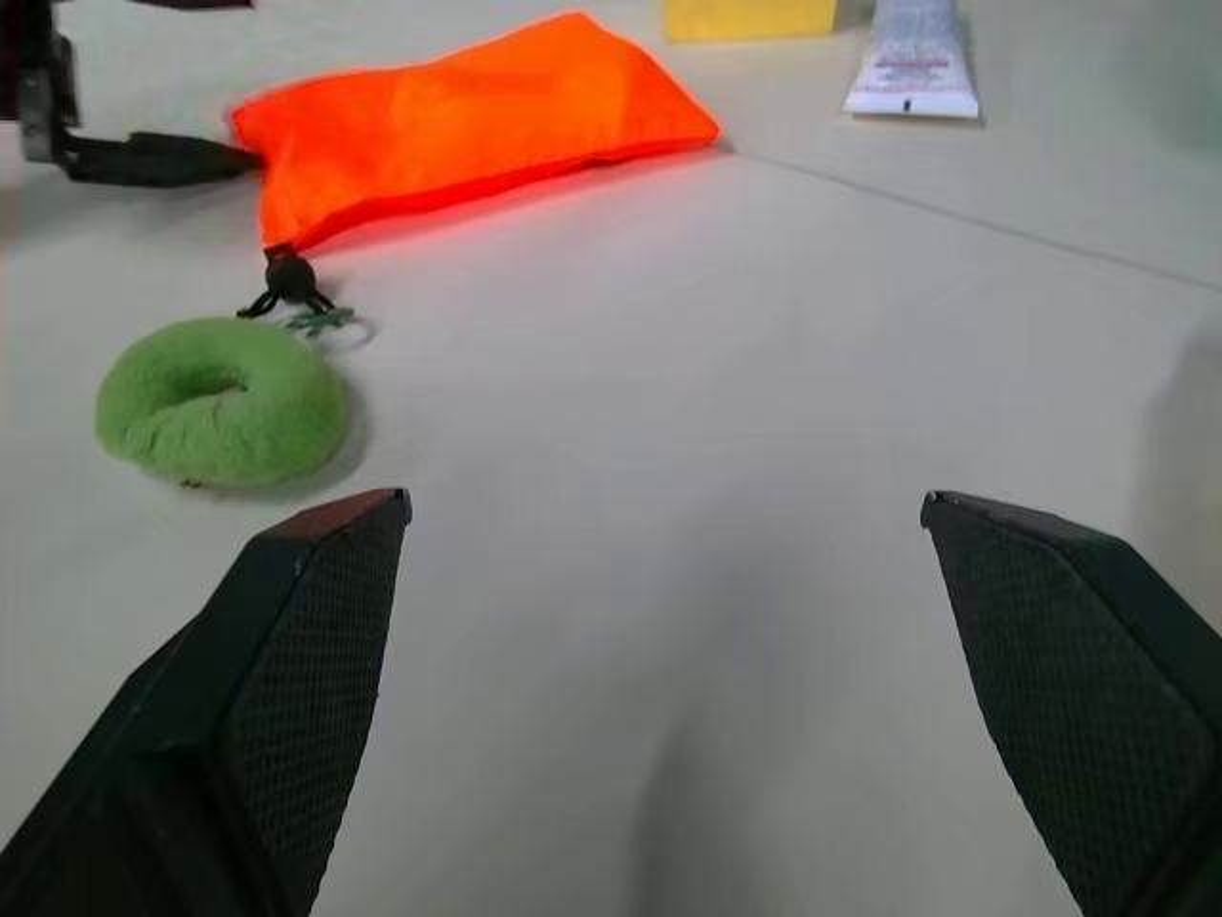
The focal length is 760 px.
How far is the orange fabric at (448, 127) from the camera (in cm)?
32.7
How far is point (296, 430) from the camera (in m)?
0.196
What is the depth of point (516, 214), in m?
0.308
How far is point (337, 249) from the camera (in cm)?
29.8
